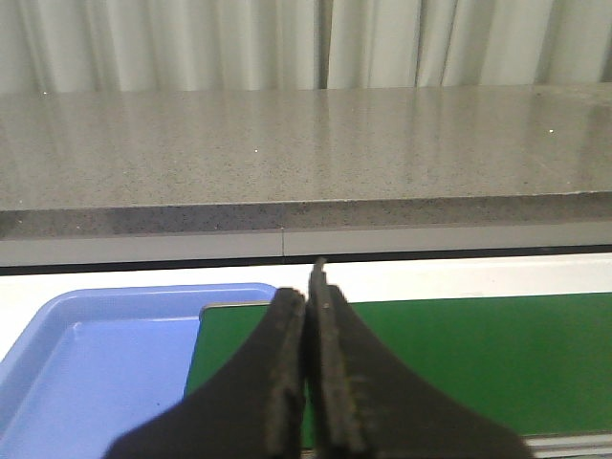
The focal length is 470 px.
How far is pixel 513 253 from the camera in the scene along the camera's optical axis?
63.9cm

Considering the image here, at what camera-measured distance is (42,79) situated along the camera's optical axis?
115.2 centimetres

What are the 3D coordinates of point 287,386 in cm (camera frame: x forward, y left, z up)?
(7.9, 0.3, -3.0)

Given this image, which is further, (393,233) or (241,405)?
(393,233)

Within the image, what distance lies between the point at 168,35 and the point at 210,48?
10.1 cm

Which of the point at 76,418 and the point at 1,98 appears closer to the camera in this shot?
the point at 76,418

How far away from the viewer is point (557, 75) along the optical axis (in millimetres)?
1240

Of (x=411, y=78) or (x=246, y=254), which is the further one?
(x=411, y=78)

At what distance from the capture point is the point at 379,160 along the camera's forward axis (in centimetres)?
71.7

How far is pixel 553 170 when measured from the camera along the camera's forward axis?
25.52 inches

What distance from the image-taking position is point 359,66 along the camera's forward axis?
119.4 cm

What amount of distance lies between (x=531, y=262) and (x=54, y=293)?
60.8cm

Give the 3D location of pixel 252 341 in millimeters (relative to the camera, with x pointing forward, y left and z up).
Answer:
(90, 10, -25)

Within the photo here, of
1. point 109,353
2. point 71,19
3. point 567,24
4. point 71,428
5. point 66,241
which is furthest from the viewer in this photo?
point 567,24

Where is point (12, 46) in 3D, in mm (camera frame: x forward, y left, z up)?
(1107, 689, 380)

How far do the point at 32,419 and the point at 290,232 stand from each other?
333 millimetres

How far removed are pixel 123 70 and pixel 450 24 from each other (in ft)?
2.597

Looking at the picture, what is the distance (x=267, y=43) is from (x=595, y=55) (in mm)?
823

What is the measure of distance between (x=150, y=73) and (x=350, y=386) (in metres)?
1.228

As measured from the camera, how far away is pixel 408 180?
0.641 m

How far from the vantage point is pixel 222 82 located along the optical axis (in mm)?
1203

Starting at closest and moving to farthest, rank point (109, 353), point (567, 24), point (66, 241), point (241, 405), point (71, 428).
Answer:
point (241, 405) < point (71, 428) < point (109, 353) < point (66, 241) < point (567, 24)

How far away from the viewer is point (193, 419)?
0.065 meters
